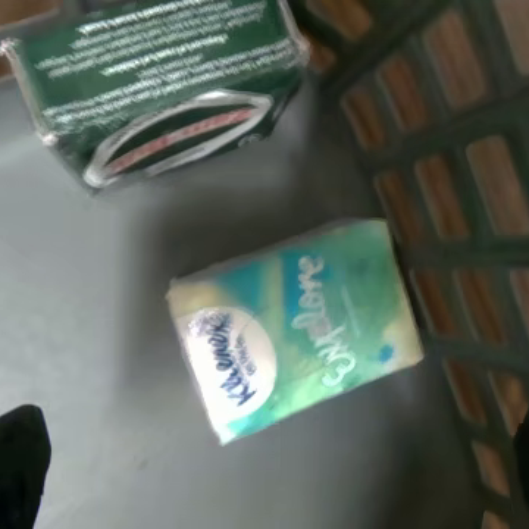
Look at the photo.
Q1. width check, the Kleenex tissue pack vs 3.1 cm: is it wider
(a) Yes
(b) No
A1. (a)

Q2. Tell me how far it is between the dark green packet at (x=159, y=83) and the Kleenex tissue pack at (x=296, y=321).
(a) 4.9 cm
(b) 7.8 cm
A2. (b)

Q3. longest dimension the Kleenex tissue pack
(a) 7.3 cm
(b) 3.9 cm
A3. (a)

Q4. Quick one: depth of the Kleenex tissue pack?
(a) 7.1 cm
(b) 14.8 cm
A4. (b)

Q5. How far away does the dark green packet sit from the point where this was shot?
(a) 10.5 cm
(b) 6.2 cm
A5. (a)

